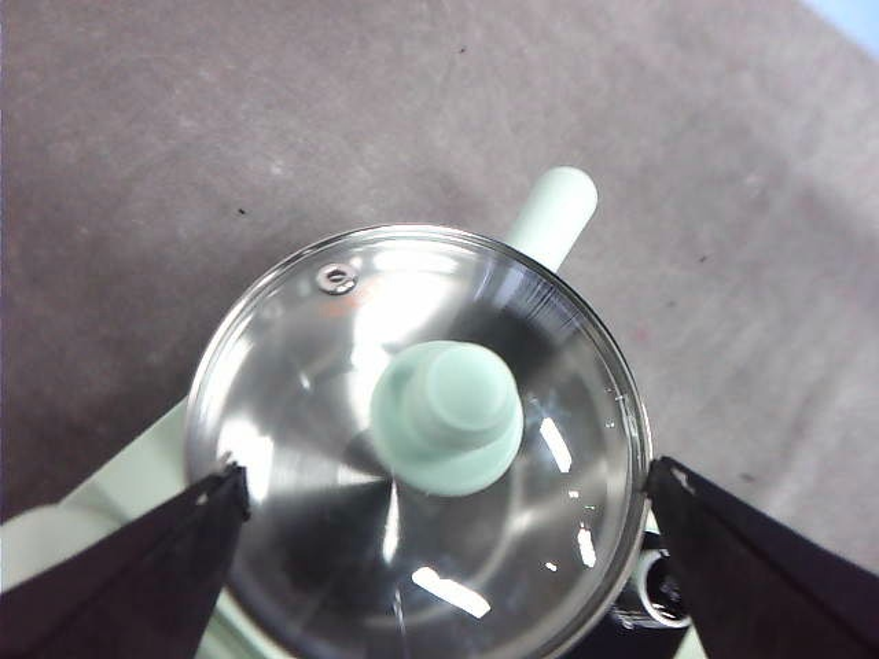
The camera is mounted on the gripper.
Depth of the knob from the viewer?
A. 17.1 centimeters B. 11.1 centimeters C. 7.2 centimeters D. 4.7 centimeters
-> A. 17.1 centimeters
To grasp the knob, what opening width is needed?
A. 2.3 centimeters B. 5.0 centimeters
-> B. 5.0 centimeters
